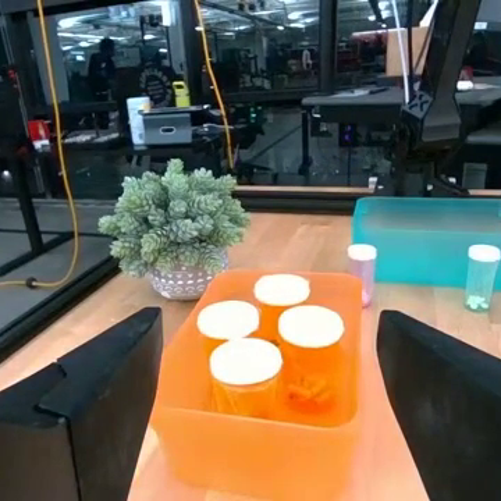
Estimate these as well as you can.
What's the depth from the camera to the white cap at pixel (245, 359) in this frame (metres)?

~0.286 metres.

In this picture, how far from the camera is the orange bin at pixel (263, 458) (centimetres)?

~25.1 centimetres.

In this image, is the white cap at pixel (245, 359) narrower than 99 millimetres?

Yes.

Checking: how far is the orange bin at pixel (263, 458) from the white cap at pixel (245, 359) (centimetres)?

~6.0 centimetres.

